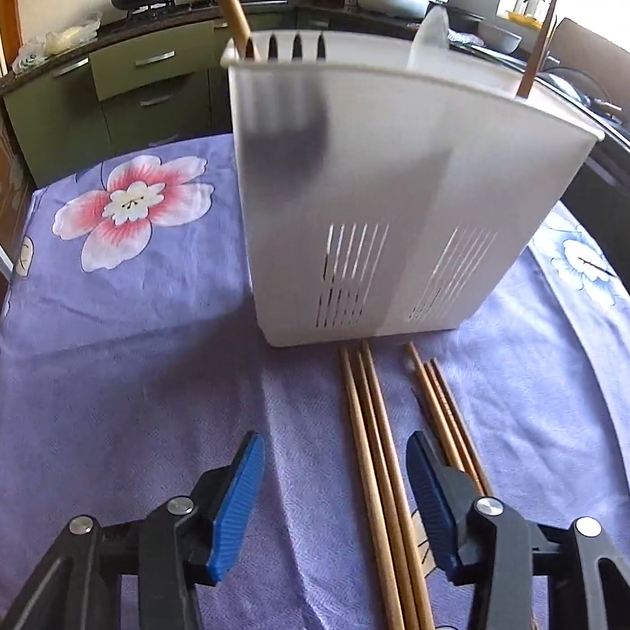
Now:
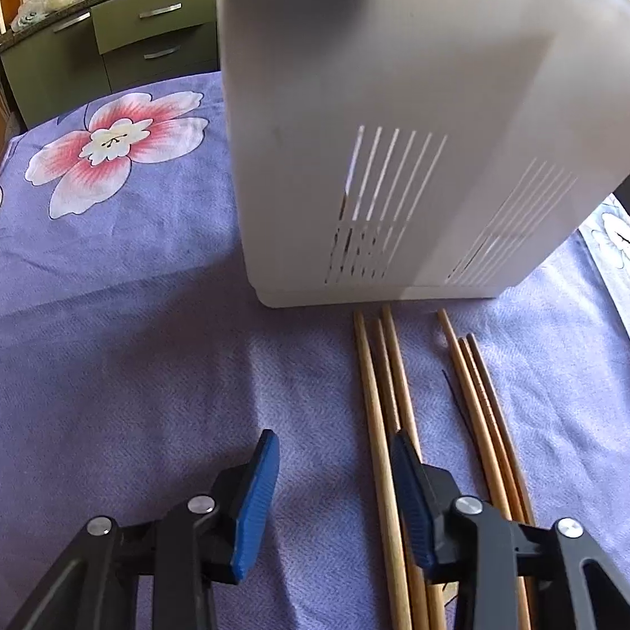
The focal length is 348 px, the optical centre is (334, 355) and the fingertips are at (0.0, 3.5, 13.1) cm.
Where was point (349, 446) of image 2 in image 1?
[340, 448]
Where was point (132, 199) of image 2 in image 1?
[156, 258]
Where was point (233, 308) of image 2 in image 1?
[247, 346]
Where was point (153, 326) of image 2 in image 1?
[185, 362]
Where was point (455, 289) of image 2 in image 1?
[418, 325]
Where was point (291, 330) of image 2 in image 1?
[293, 363]
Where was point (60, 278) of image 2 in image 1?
[99, 323]
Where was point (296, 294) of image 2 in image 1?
[296, 336]
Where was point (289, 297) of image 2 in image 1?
[290, 338]
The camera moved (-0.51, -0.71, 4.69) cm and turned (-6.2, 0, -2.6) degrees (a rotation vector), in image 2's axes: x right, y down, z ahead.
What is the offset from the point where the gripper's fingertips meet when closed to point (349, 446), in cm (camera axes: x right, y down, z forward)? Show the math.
Same point in image 1: (340, 448)
Lens distortion: small
Corrected for the turn = (340, 448) rotated by (6.2, 0, 2.6) degrees = (337, 409)
Disparity in y = 409 - 446 = -37 px
Pixels from centre = 409 - 355 = 54 px
Depth = (focal length * move down - pixels from centre * move ahead) / disparity = (348 * (-0.71) - 54 * 4.69) / (-37) = (-247.08 - 253.26) / (-37) = -500.34 / (-37) = 13.5 cm
Right of the camera = (x - centre x) * depth / focal length = (349 - 334) * 13.5 / 348 = 0.6 cm
Down from the camera = (y - centre y) * depth / focal length = (446 - 355) * 13.5 / 348 = 3.5 cm
Offset = (right, down, depth) - fingertips = (0.6, 3.5, 13.5) - (0.0, 3.5, 13.1) = (0.6, 0.0, 0.4) cm
If I closed now, would that point be between the fingertips? yes
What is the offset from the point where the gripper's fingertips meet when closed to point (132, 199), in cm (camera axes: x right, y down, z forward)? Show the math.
Same point in image 1: (156, 258)
Lens distortion: too large to triangulate
Depth by eye: about 16.8 cm
Right of the camera: about -12.2 cm
Down from the camera: about -9.4 cm
Offset = (right, down, depth) - fingertips = (-12.2, -9.4, 16.8) - (0.0, 3.5, 13.1) = (-12.2, -12.9, 3.7) cm
If I closed now, would that point be between the fingertips? no
